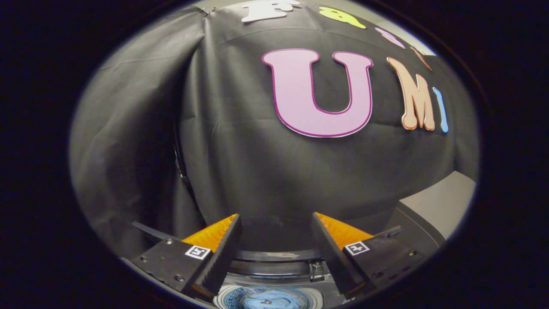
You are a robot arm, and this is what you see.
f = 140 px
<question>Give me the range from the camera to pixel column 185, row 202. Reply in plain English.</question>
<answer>From where the picture was taken, pixel column 185, row 202 is about 35.4cm away.</answer>
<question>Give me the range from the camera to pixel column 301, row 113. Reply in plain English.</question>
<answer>From where the picture was taken, pixel column 301, row 113 is about 33.6cm away.</answer>
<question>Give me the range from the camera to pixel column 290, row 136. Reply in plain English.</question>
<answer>From where the picture was taken, pixel column 290, row 136 is about 36.0cm away.</answer>
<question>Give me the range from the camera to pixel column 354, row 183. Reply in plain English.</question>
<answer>From where the picture was taken, pixel column 354, row 183 is about 38.2cm away.</answer>
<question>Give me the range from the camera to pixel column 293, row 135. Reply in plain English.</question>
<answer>From where the picture was taken, pixel column 293, row 135 is about 35.8cm away.</answer>
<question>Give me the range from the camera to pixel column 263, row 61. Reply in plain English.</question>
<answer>From where the picture was taken, pixel column 263, row 61 is about 29.3cm away.</answer>
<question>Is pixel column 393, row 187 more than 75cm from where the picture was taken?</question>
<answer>No.</answer>
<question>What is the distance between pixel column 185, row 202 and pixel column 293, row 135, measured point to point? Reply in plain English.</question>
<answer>The straight-line distance between pixel column 185, row 202 and pixel column 293, row 135 is 40.4cm.</answer>
